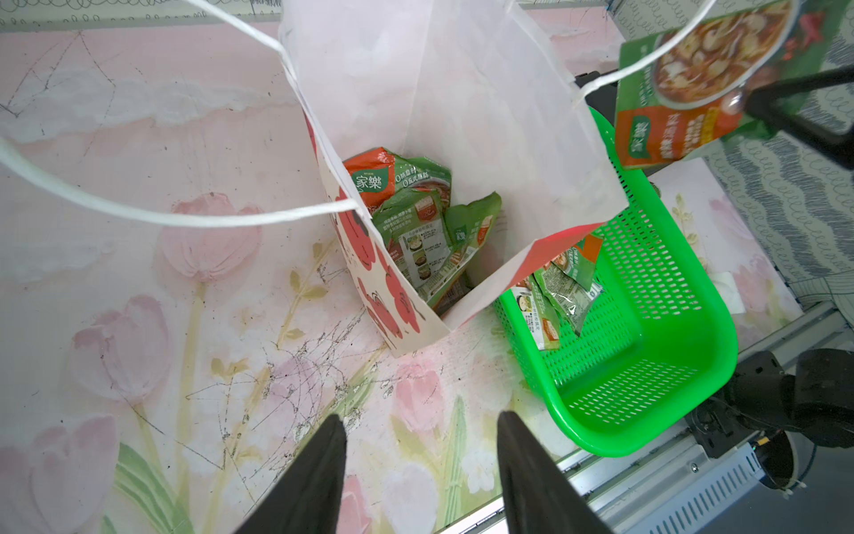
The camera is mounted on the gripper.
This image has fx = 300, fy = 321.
For the fingertips to be even with the green basket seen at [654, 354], the arm must advance 0.241 m.
Compared with the jaws, the green packet seen at [565, 292] is off to the right.
The sideways correction needed to align the end effector with the green basket is 0.312 m right.
Along where the gripper points, the separation between its tips and the green packet seen at [565, 292] is 0.254 m.
